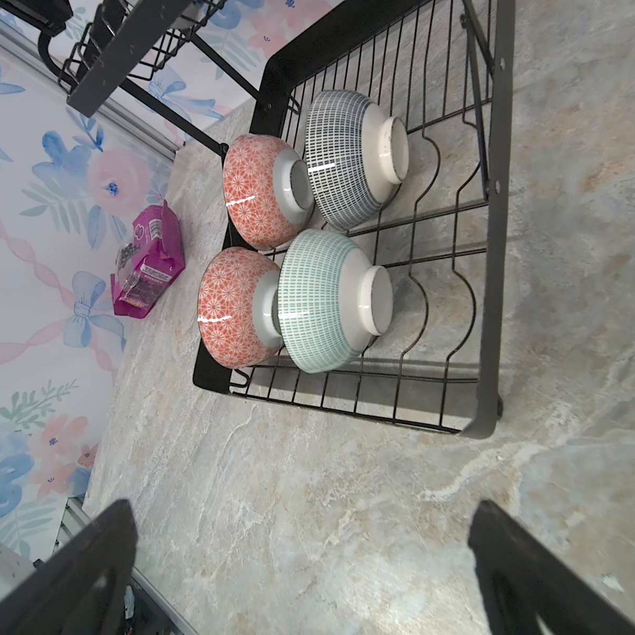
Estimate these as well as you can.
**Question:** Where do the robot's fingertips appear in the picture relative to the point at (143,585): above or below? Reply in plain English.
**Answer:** The robot's fingertips appear above the point at (143,585) in the picture.

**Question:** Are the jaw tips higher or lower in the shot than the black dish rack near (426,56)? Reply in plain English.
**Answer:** In the shot, the jaw tips appear lower than the black dish rack near (426,56).

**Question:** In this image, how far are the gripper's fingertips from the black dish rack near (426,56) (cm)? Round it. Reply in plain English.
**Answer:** My estimate: 43 centimeters.

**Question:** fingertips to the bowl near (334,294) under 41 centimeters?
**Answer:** Yes

